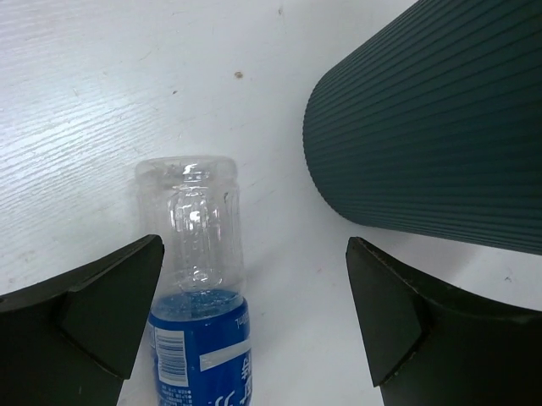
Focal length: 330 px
To slip past the ribbed teal bin at (431, 127) without contact, should the gripper travel along the right or left part of the frame?
left
To tow the ribbed teal bin at (431, 127) further from the centre of the photo, which side of it should the rope be tied to, left or right?
right
